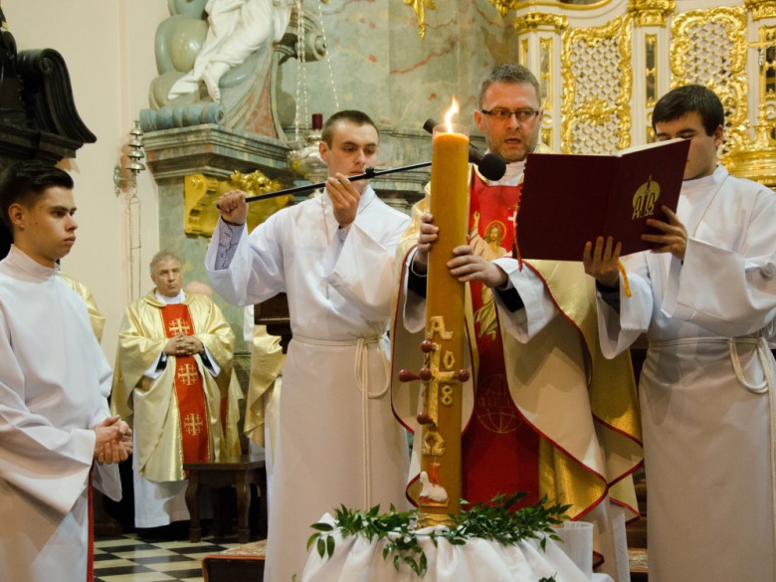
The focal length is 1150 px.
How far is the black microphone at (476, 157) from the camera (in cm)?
260.2
